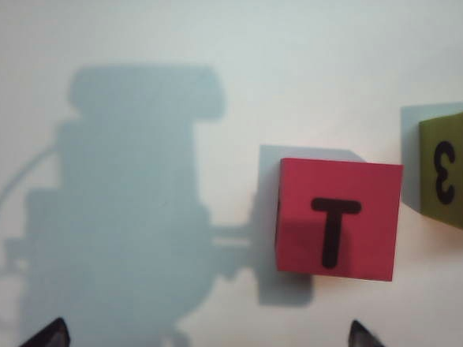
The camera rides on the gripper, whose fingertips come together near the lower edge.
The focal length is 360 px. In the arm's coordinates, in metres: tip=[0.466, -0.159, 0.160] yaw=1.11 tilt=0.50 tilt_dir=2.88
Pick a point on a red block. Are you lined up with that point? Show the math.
Red block: at (338, 207)
Going straight down, the gripper lands at: (246, 252)
Error right in the picture ≈ 0.043 m
Error up in the picture ≈ 0.032 m
Picture right, in the arm's axes = (cos(yaw), sin(yaw)) = (cos(1.11), sin(1.11)) = (0.445, 0.896)
Picture up, in the arm's axes = (-sin(yaw), cos(yaw)) = (-0.896, 0.445)
Move = error right × picture right + error up × picture up = 0.043 × (0.445, 0.896) + 0.032 × (-0.896, 0.445) = (-0.010, 0.053) m
Goal = tip + move = (0.466, -0.159) + (-0.010, 0.053) = (0.456, -0.106) m
Length of the move = √((-0.010)² + 0.053²) = 0.054 m
Lined up (within 0.02 m)? 0.054 ≥ 0.02, so no
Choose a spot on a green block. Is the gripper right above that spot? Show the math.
Green block: at (452, 139)
Going straight down, the gripper lands at: (246, 252)
Error right in the picture ≈ 0.094 m
Error up in the picture ≈ 0.062 m
Picture right, in the arm's axes = (cos(yaw), sin(yaw)) = (cos(1.11), sin(1.11)) = (0.445, 0.896)
Picture up, in the arm's axes = (-sin(yaw), cos(yaw)) = (-0.896, 0.445)
Move = error right × picture right + error up × picture up = 0.094 × (0.445, 0.896) + 0.062 × (-0.896, 0.445) = (-0.014, 0.112) m
Goal = tip + move = (0.466, -0.159) + (-0.014, 0.112) = (0.452, -0.047) m
Length of the move = √((-0.014)² + 0.112²) = 0.113 m
Lined up (within 0.02 m)? 0.113 ≥ 0.02, so no
